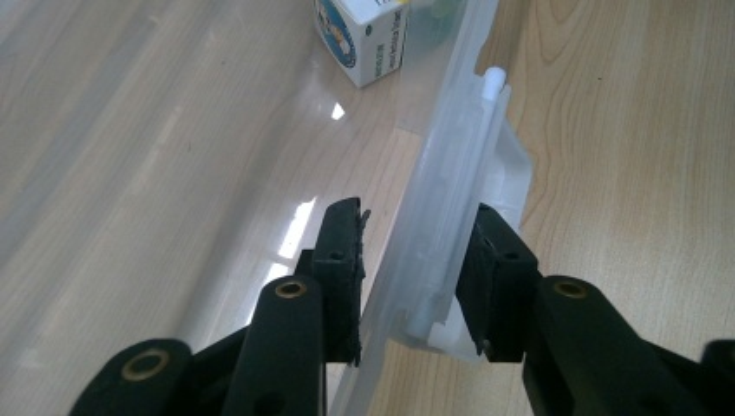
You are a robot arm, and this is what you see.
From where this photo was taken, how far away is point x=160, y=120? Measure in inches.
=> Around 7.4 inches.
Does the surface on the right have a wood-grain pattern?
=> Yes, it has a light wood-grain pattern.
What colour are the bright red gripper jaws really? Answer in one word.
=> Black
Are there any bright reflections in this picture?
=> Yes, there are bright white glints on the shiny clear plastic at the left.
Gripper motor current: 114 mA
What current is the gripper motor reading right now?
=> The gripper motor current reads 114 mA.
